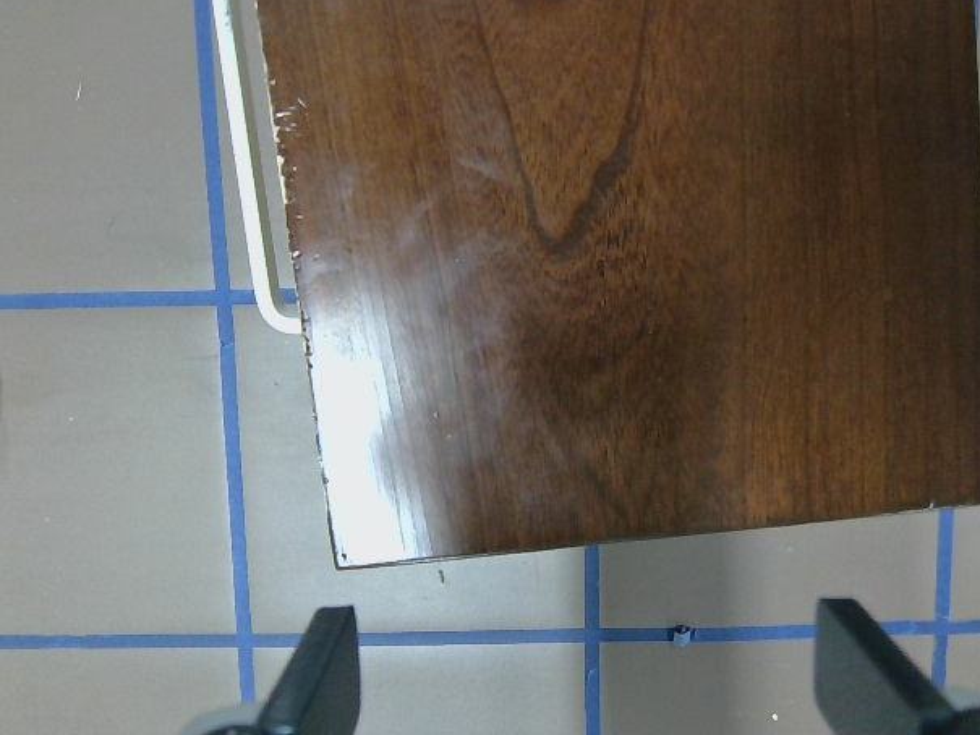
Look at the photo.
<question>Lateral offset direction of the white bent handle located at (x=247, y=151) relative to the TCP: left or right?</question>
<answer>left</answer>
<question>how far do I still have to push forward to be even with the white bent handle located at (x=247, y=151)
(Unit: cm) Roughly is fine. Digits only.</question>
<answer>19</answer>
